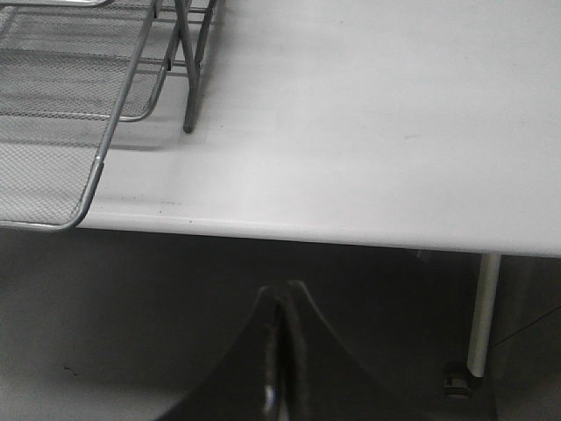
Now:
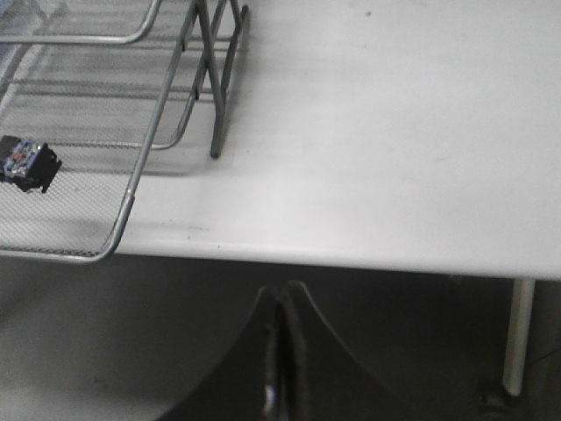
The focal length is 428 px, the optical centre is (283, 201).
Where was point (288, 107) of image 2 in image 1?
[264, 83]
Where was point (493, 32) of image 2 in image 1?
[467, 15]
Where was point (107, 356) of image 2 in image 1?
[76, 339]
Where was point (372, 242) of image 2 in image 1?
[345, 217]
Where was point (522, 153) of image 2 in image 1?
[491, 134]
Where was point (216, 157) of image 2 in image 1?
[189, 131]
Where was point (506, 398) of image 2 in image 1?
[470, 380]
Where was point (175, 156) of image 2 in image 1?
[147, 130]
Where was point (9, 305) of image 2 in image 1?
out of view
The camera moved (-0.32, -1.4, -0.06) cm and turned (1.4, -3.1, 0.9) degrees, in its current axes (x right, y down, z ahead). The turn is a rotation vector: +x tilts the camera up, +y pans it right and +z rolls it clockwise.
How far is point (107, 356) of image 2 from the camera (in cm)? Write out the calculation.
Match in image 1: (76, 339)
Lens distortion: small
Without the rotation = (76, 339) rotated by (-1.4, 3.1, -0.9) degrees = (105, 350)
Parallax in y = 350 − 356 = -6 px, too small to triangulate
Estimated depth ≈ 98.6 cm
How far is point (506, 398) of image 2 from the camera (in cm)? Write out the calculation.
Match in image 1: (470, 380)
Lens distortion: small
Without the rotation = (470, 380) rotated by (-1.4, 3.1, -0.9) degrees = (503, 394)
Parallax in y = 394 − 398 = -4 px, too small to triangulate
Estimated depth ≈ 89.4 cm
